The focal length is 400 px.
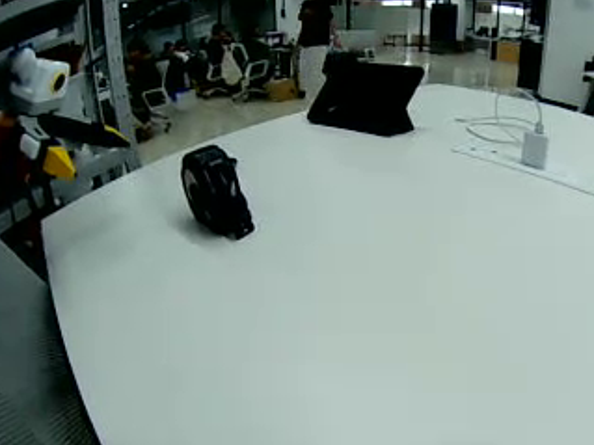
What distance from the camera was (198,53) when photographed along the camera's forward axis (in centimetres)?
556.2

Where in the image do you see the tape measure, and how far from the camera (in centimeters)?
[215,190], 40.8 centimeters

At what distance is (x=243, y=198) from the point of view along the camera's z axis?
428 millimetres

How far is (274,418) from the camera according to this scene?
0.718ft

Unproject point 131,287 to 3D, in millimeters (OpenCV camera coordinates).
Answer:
(-169, 58, 371)

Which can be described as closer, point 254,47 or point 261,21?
point 254,47

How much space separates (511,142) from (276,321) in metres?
0.56

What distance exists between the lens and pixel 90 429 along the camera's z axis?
9.19 inches

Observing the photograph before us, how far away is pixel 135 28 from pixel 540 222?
22.925ft

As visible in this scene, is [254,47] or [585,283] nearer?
[585,283]

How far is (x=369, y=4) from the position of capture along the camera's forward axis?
18.482 ft

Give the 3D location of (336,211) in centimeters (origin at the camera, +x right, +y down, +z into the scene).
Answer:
(4.4, -1.3, 44.4)

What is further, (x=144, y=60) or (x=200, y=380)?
(x=144, y=60)

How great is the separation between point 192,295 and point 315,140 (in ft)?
1.43

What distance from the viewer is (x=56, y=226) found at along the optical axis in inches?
22.46

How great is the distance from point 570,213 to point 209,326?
413mm

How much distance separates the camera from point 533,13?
4.47 metres

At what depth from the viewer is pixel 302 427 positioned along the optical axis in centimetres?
21.0
